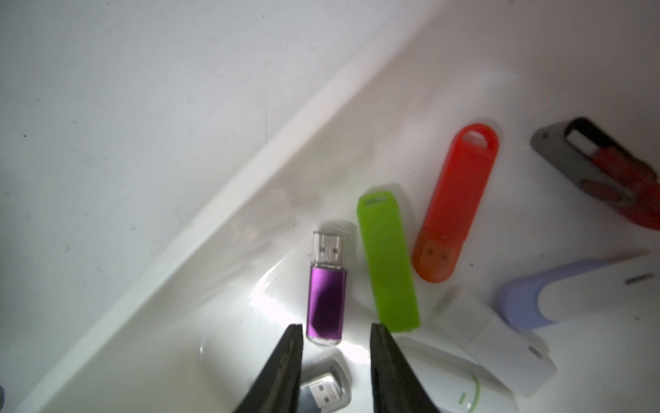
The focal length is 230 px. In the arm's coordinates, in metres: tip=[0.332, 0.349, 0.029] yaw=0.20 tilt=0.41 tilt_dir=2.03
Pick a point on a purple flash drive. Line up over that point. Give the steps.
Purple flash drive: at (324, 307)
Spot straight below the gripper: (334, 321)
Gap right in the picture: about -0.005 m
Gap up in the picture: about 0.006 m
Picture right, in the arm's axes = (cos(yaw), sin(yaw)) = (cos(0.20), sin(0.20)) = (0.980, 0.199)
Picture up, in the arm's axes = (-sin(yaw), cos(yaw)) = (-0.199, 0.980)
Move = gap right * picture right + gap up * picture up = -0.005 * (0.980, 0.199) + 0.006 * (-0.199, 0.980) = (-0.006, 0.005) m
Target = tip + move = (0.332, 0.349) + (-0.006, 0.005) = (0.326, 0.354) m
Distance to move = sqrt((-0.006)^2 + 0.005^2) = 0.008 m
Lined up to begin with (within 0.02 m)? 0.008 < 0.02, so yes
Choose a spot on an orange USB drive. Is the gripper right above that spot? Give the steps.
Orange USB drive: at (473, 152)
Spot straight below the gripper: (334, 321)
Gap right in the picture: about 0.056 m
Gap up in the picture: about 0.070 m
Picture right, in the arm's axes = (cos(yaw), sin(yaw)) = (cos(0.20), sin(0.20)) = (0.980, 0.199)
Picture up, in the arm's axes = (-sin(yaw), cos(yaw)) = (-0.199, 0.980)
Move = gap right * picture right + gap up * picture up = 0.056 * (0.980, 0.199) + 0.070 * (-0.199, 0.980) = (0.041, 0.080) m
Target = tip + move = (0.332, 0.349) + (0.041, 0.080) = (0.373, 0.429) m
Distance to move = sqrt(0.041^2 + 0.080^2) = 0.090 m
Lined up (within 0.02 m)? 0.090 >= 0.02, so no
